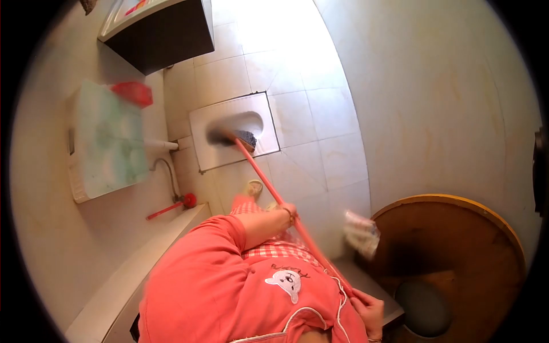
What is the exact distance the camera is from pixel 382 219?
3.381 ft

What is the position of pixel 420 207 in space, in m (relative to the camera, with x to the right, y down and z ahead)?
(0.795, 0.195, 0.735)

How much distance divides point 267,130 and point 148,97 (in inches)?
33.32

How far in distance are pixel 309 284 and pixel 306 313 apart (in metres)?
0.071

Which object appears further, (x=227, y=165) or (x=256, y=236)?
(x=227, y=165)

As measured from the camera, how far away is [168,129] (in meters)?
1.166

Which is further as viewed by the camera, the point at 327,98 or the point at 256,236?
the point at 327,98

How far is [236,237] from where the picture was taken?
32.1 cm

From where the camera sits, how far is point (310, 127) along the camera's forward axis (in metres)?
1.303

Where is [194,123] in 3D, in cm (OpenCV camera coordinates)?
(-64.9, -37.7, 121.6)

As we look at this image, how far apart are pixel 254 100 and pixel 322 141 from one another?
0.599 meters

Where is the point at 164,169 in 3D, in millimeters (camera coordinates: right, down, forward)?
(-733, -21, 972)

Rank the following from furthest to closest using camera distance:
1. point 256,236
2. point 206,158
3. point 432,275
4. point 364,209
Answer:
point 364,209 → point 206,158 → point 432,275 → point 256,236

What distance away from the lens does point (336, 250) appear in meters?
1.469

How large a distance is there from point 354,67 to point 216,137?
1237mm

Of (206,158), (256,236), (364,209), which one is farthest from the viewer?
(364,209)

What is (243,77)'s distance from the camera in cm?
118.7

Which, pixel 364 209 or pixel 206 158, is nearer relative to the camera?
pixel 206 158

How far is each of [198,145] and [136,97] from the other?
0.651m

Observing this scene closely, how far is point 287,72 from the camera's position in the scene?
1225 mm

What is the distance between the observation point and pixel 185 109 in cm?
118.0

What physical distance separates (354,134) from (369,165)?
0.971ft

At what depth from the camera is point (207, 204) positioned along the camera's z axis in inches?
49.23
